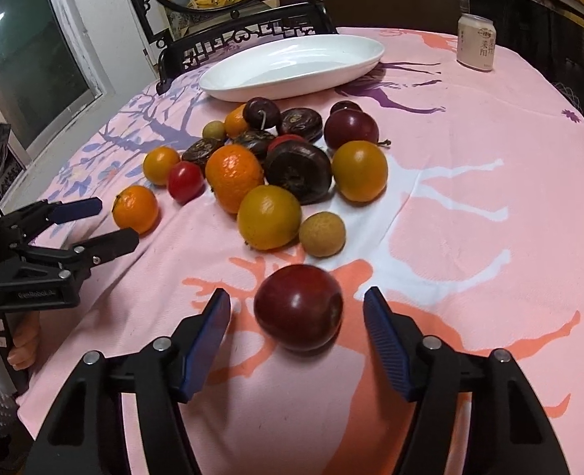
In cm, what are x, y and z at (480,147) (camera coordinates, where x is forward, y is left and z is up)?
(16.3, -15.7, 7.4)

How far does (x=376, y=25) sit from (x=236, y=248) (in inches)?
46.91

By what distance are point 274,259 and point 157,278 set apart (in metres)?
0.083

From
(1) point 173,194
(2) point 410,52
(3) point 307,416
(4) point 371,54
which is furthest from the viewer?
(2) point 410,52

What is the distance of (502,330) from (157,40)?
2.290 feet

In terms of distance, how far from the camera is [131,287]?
15.9 centimetres

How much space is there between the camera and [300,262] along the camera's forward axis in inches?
5.72

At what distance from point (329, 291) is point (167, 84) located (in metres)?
0.569

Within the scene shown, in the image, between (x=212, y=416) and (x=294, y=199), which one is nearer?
(x=212, y=416)

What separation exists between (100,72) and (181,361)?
1527 mm

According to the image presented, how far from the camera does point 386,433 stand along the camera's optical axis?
8.4 cm

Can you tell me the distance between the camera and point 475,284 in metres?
0.111

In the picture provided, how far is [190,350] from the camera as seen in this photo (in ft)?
0.249

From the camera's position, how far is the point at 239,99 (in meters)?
0.249

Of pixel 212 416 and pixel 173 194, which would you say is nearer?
pixel 212 416

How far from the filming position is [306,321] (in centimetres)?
9.7

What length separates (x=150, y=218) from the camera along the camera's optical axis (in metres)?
0.182

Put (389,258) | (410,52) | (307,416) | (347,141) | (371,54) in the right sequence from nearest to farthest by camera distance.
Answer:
1. (307,416)
2. (389,258)
3. (347,141)
4. (371,54)
5. (410,52)

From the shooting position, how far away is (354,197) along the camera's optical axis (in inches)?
5.97

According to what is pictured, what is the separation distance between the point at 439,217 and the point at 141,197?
0.696 feet

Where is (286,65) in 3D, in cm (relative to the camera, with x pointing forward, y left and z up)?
(33.9, 1.1, 26.8)

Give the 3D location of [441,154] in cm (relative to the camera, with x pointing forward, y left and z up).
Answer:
(16.8, -11.5, 6.3)
